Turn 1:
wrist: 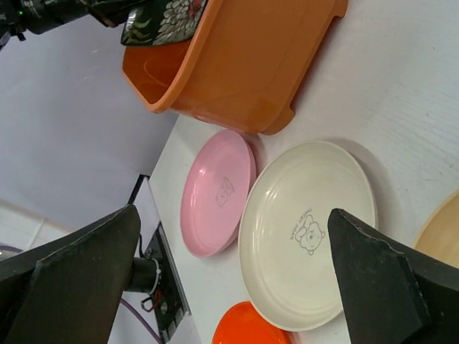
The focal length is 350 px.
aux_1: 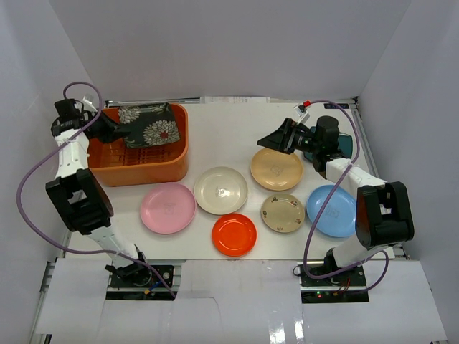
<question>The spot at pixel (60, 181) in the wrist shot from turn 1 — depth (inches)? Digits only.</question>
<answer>33.5</answer>
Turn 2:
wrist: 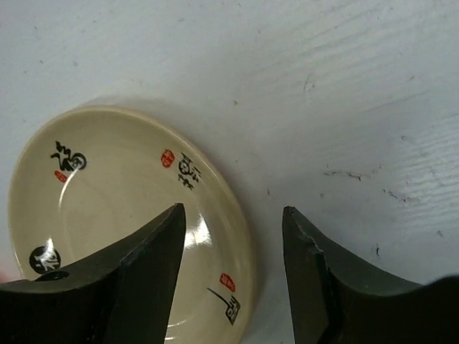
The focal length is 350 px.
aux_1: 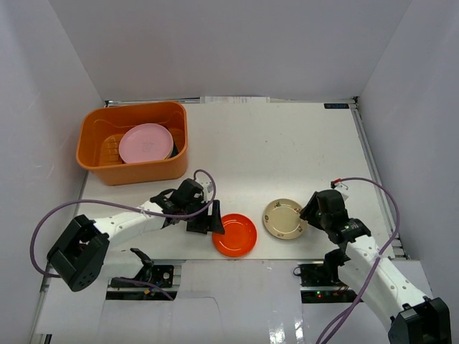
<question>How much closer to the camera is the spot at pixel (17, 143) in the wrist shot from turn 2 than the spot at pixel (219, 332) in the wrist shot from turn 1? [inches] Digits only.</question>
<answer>9.0</answer>
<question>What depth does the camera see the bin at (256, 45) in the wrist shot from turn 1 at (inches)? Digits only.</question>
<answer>15.2</answer>
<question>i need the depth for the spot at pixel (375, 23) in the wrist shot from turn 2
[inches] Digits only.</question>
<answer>5.1</answer>
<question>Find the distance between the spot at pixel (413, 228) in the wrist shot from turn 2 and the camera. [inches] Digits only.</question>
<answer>5.3</answer>
